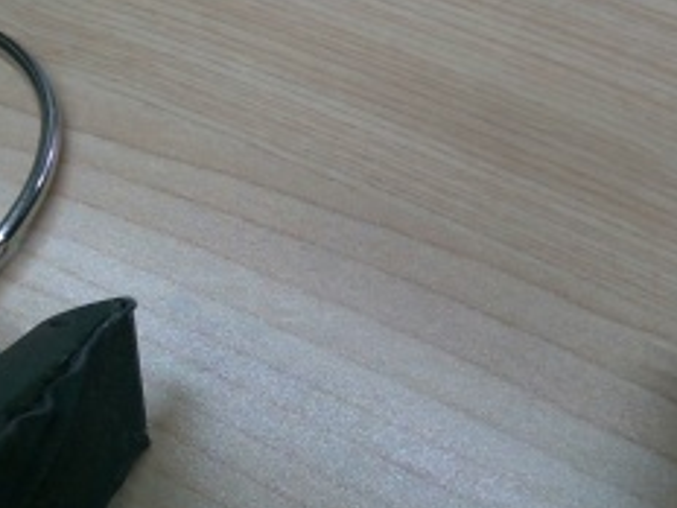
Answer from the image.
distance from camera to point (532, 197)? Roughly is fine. approximately 5 in
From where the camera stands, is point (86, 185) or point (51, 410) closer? point (51, 410)
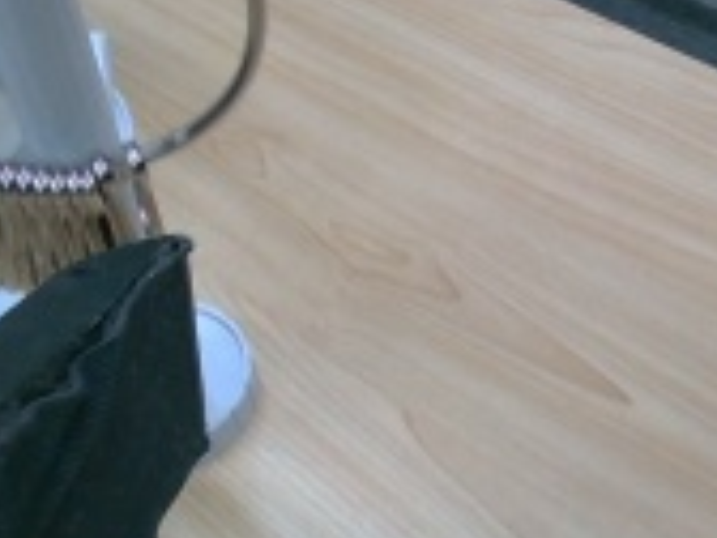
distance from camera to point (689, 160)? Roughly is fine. approximately 15 in
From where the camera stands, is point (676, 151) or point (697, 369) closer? point (697, 369)
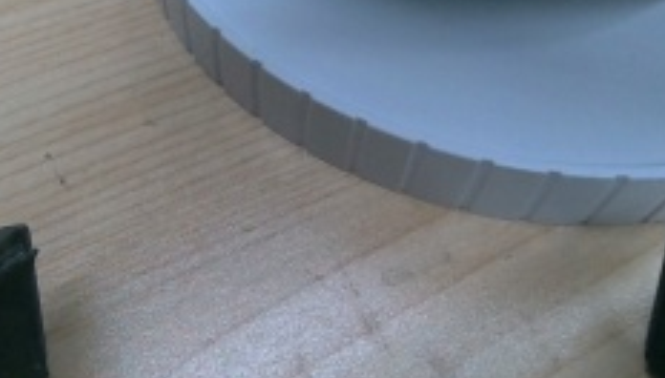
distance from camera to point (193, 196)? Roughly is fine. approximately 5 in
